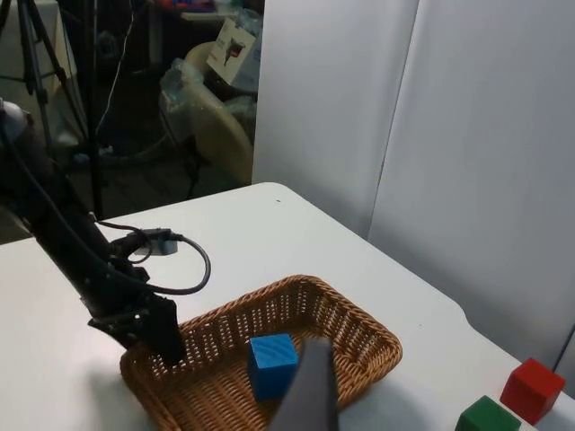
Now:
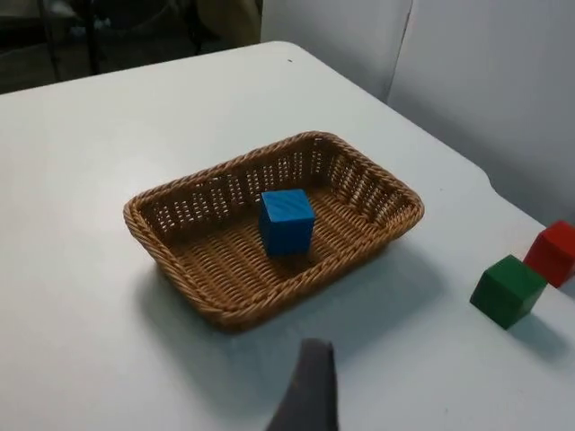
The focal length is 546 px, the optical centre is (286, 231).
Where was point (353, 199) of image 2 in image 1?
[337, 339]
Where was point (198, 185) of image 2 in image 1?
[190, 332]
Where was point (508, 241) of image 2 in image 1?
[485, 376]
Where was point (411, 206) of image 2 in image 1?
[390, 348]
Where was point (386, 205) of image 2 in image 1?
[368, 345]
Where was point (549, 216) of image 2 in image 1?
[523, 348]
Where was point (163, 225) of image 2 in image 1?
[156, 373]
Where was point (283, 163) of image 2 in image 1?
[271, 306]
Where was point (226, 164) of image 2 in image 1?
[218, 311]
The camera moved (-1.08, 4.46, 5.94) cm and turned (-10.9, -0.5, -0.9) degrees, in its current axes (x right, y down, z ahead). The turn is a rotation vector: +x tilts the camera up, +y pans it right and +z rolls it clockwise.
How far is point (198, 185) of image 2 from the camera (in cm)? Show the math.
Same point in image 1: (190, 332)
Lens distortion: small
With the camera's turn undone = (190, 332) rotated by (10.9, 0.5, 0.9) degrees = (196, 225)
Shift in y = 225 - 185 = 40 px
Pixels from centre = 225 - 231 = -6 px
Depth = (focal length × move down - pixels from centre × move ahead) / shift = (546 × 4.46 - (-6) × 5.94) / 40 = (2435.16 - (-35.64)) / 40 = 2470.8 / 40 = 61.8 cm
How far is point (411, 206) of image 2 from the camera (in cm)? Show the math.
Same point in image 1: (390, 348)
Lens distortion: small
With the camera's turn undone = (390, 348) rotated by (10.9, 0.5, 0.9) degrees = (392, 244)
Shift in y = 244 - 206 = 38 px
Pixels from centre = 244 - 231 = 13 px
Depth = (focal length × move down - pixels from centre × move ahead) / shift = (546 × 4.46 - 13 × 5.94) / 38 = (2435.16 - 77.22) / 38 = 2357.94 / 38 = 62.1 cm
